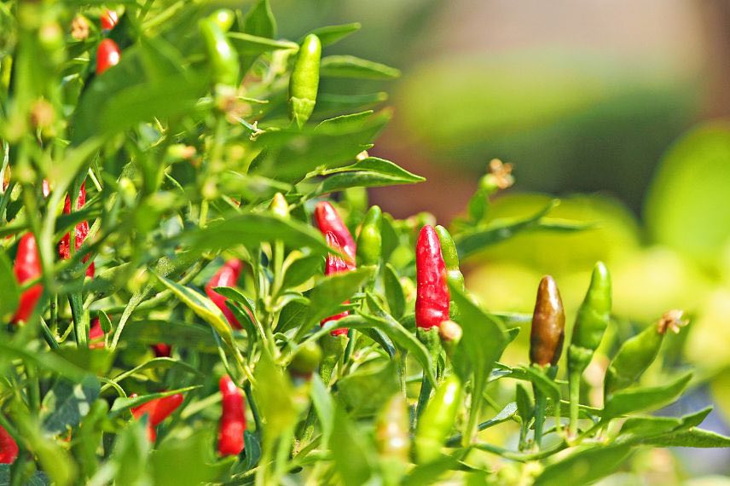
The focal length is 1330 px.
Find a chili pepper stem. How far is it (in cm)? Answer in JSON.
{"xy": [574, 401], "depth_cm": 36.6}
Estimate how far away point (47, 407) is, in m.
0.349
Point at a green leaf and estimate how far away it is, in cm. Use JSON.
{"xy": [476, 346], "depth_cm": 33.8}
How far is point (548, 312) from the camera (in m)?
0.380
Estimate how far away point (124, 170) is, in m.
0.396
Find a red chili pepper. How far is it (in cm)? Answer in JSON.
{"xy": [431, 280], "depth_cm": 37.2}
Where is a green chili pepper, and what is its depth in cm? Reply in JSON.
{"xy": [587, 335], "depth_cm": 37.8}
